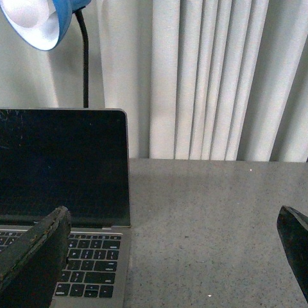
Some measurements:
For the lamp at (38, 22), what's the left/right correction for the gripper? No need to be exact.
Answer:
left: 6 in
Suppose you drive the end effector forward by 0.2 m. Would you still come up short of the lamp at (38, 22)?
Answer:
yes
